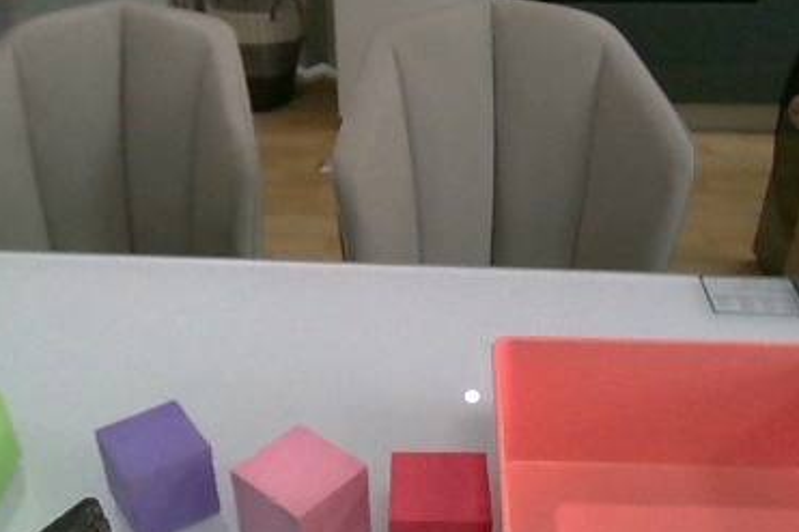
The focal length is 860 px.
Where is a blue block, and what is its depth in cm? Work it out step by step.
Pixel: (160, 459)
Edges: (139, 415), (184, 527)
Apparent span = sqrt((184 - 139)^2 + (527 - 415)^2) = 121 px
Real span ≈ 8.2 cm
Distance = focal length * real span / apparent span = 860 * 8.2 / 121 = 58.3 cm
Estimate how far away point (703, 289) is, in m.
0.877
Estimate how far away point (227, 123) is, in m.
1.053
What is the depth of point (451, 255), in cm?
108.0
